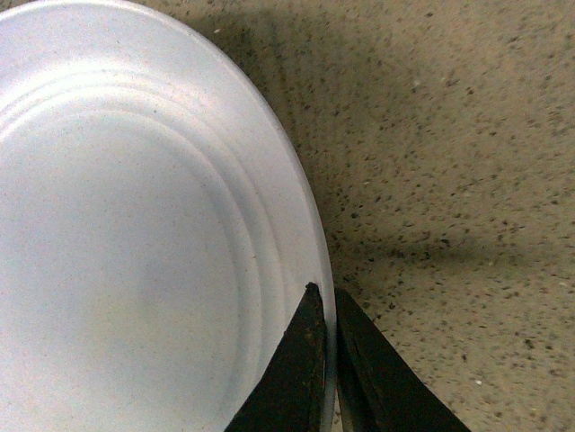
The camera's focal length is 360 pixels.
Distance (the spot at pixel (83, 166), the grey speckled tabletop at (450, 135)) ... 151 mm
